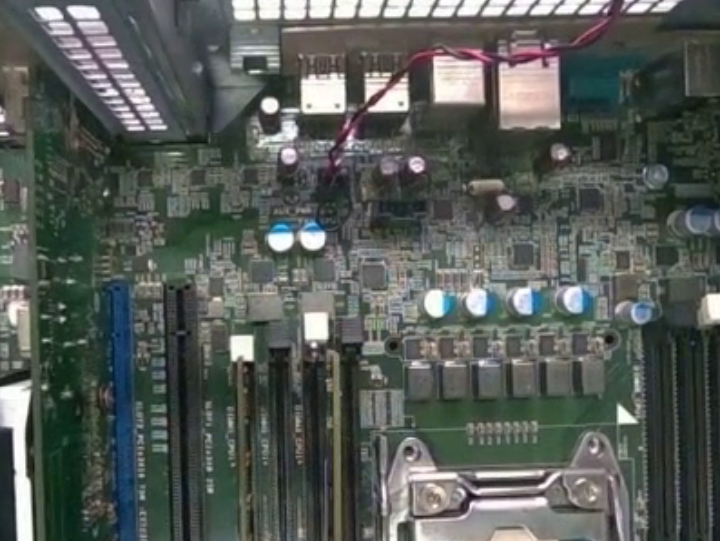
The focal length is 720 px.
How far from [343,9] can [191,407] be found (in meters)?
0.118

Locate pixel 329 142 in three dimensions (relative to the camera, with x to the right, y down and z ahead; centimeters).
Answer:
(-1.0, -3.8, 21.9)

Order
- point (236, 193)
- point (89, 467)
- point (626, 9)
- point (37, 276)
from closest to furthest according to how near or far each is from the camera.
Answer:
point (37, 276) < point (89, 467) < point (626, 9) < point (236, 193)

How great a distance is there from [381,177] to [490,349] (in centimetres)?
6.2

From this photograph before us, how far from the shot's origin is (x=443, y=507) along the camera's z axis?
21.2 cm

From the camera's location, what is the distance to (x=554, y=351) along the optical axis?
0.730 ft

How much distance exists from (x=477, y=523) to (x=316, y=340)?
73 mm

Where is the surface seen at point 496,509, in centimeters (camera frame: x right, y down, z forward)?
(4.0, 7.1, 21.3)

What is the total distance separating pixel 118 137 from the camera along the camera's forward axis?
20.4cm

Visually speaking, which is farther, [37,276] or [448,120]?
[448,120]

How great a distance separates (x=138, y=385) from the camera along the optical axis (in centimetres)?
20.9

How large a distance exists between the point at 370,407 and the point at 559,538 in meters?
0.067

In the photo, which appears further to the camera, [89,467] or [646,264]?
[646,264]

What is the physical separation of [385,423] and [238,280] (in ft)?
0.202

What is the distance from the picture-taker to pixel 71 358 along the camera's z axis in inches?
6.30

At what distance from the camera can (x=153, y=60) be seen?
0.150m

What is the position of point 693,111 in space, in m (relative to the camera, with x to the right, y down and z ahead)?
(0.101, -0.048, 0.232)

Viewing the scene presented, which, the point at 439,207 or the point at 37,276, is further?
the point at 439,207

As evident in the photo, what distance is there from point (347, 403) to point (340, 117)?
0.273 ft

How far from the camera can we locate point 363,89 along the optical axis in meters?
0.210

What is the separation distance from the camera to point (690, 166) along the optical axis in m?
0.232

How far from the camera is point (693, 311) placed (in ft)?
0.687

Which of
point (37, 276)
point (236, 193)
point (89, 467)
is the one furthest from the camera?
point (236, 193)
